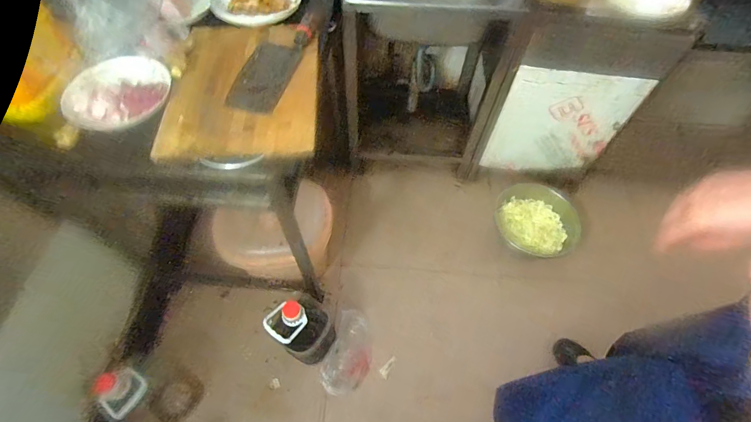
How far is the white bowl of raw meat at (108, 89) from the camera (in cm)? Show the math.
Edges: (60, 109), (171, 77)
True size ≈ 21.8 cm
Size in pixels = √((171 − 60)² + (109 − 77)²) = 116 px
Focal length ≈ 370 px
Depth = focal length × true size / size in pixels = 370 × 21.8 / 116 = 69.5 cm
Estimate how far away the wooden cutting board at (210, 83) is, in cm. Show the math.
Edges: (164, 107), (317, 107)
True size ≈ 29.8 cm
Size in pixels = 317 − 164 = 153 px
Depth = focal length × true size / size in pixels = 370 × 29.8 / 153 = 72.1 cm
